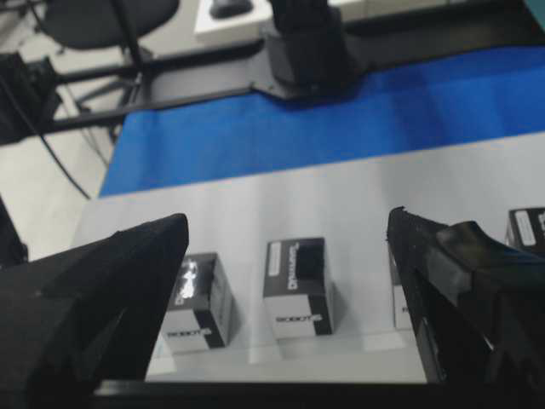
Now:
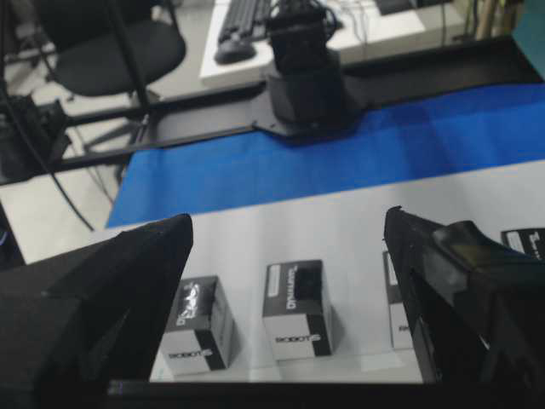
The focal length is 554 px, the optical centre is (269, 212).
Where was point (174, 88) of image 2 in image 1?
[167, 42]
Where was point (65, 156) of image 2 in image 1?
[56, 117]
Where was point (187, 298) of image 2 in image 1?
[186, 276]
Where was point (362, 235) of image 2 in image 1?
[364, 209]
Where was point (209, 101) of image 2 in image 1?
[204, 60]
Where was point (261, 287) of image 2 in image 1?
[262, 264]
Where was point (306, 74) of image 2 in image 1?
[307, 34]
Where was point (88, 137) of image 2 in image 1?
[80, 93]
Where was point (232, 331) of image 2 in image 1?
[231, 309]
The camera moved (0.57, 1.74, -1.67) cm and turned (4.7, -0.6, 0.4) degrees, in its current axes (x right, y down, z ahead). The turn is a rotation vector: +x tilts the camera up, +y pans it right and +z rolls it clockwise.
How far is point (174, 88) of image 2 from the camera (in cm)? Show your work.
In image 1: (167, 42)
Lens distortion: small
Without the rotation = (167, 42) rotated by (-4.7, 0.6, -0.4) degrees = (174, 92)
Disparity in y = 92 - 88 = 4 px, too small to triangulate
Depth ≈ 272.5 cm
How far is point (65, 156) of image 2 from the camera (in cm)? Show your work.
In image 1: (56, 117)
Lens distortion: small
Without the rotation = (56, 117) rotated by (-4.7, 0.6, -0.4) degrees = (64, 165)
Disparity in y = 165 - 156 = 9 px, too small to triangulate
Depth ≈ 98.1 cm
